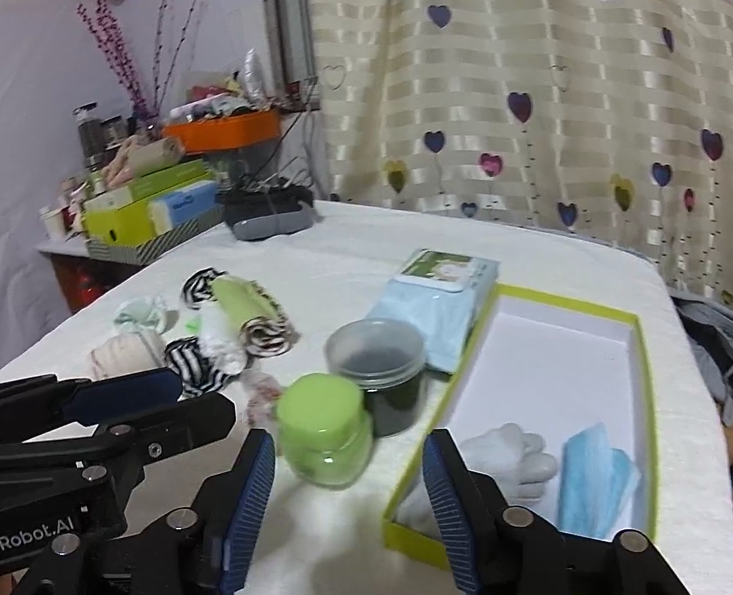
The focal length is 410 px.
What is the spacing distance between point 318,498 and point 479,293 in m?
0.210

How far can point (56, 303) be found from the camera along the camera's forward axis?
3.431 ft

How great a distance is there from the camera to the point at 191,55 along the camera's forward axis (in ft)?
3.220

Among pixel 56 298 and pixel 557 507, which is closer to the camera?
pixel 557 507

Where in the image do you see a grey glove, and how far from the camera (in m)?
[512, 456], 0.195 m

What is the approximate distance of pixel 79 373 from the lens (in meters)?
0.355

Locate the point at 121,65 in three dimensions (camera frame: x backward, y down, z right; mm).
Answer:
(-904, -724, -712)

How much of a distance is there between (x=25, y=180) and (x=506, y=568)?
139.5 cm

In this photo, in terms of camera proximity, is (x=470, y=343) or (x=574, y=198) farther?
(x=574, y=198)

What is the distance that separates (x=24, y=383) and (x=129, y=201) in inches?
25.30

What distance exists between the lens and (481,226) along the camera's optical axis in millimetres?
638

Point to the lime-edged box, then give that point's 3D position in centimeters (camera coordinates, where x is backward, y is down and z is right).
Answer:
(641, 357), at (-29.3, 4.6, 24.2)

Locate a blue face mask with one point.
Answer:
(591, 483)

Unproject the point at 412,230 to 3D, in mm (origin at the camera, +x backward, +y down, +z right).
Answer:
(-632, -106, 72)

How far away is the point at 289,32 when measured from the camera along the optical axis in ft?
3.041

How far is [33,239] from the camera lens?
0.935 meters

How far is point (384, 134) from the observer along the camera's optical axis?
0.803 metres

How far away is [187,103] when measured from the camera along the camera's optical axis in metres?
0.895

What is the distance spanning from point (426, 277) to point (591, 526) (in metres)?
0.229

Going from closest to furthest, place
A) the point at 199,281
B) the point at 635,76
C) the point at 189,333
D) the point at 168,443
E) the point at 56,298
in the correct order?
1. the point at 168,443
2. the point at 189,333
3. the point at 199,281
4. the point at 635,76
5. the point at 56,298
